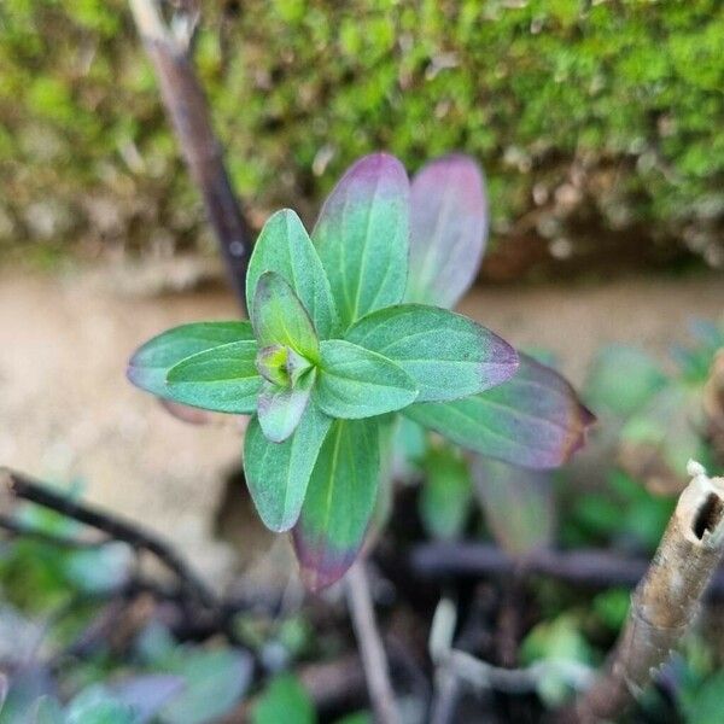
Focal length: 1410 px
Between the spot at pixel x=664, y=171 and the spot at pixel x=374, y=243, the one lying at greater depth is the spot at pixel x=664, y=171.
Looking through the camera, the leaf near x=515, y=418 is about 8 inches away.
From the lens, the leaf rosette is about 7 inches away.
